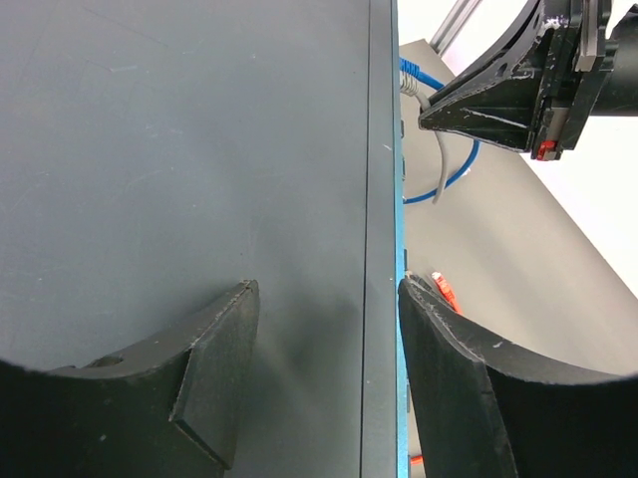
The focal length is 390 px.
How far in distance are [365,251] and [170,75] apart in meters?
0.114

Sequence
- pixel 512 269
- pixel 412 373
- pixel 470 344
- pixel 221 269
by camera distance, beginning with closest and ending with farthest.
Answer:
pixel 470 344 → pixel 412 373 → pixel 221 269 → pixel 512 269

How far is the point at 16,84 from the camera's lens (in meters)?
0.140

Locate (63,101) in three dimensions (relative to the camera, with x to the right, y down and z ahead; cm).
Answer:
(-9.7, -5.2, 14.4)

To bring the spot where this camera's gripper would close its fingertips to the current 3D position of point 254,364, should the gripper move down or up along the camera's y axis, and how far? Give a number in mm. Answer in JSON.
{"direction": "down", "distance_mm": 26}

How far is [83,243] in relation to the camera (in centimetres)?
12.9

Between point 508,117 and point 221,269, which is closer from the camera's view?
point 221,269

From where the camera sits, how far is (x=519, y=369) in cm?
6.6

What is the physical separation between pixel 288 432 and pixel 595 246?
29.43 inches

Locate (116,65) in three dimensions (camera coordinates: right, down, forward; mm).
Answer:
(-85, -72, 158)

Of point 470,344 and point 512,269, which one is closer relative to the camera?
point 470,344

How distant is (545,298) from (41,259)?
25.72 inches

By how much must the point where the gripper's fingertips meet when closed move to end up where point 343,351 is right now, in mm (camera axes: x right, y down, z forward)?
(7, 24, 3)

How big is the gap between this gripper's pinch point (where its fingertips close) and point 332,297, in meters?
0.012

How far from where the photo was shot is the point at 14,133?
0.132m

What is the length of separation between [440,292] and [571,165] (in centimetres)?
39.7

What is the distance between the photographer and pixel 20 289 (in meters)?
0.117

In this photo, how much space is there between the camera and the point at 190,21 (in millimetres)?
181

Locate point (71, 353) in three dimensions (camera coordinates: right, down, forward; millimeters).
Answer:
(-77, 35, 117)

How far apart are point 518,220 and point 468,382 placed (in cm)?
65.2

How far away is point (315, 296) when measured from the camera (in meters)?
0.157

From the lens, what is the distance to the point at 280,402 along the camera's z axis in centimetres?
13.7

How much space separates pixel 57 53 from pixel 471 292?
53.9 cm

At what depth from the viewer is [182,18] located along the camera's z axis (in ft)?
0.591

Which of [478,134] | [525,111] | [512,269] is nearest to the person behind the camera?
[525,111]

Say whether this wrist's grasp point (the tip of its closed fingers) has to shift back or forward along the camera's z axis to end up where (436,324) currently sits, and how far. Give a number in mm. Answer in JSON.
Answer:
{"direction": "back", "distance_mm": 51}

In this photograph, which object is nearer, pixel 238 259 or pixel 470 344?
pixel 470 344
